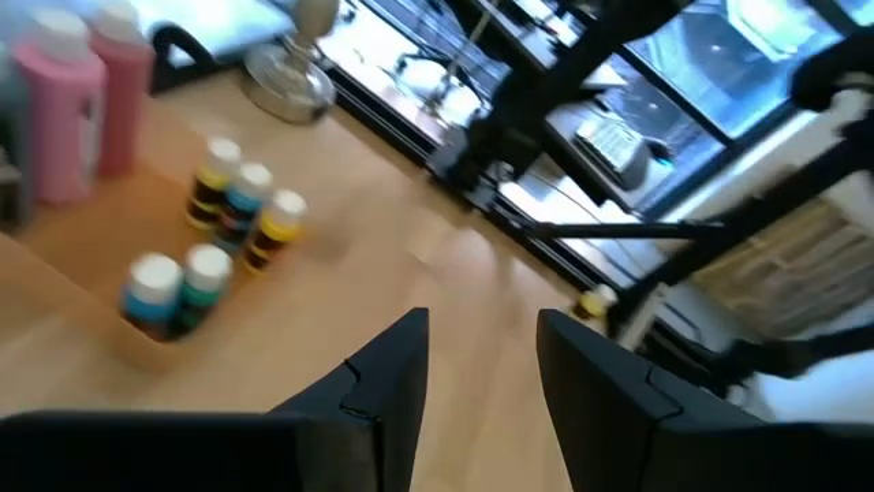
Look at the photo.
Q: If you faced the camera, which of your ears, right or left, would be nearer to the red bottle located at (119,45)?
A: right
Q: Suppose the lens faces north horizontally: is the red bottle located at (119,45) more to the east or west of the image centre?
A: west
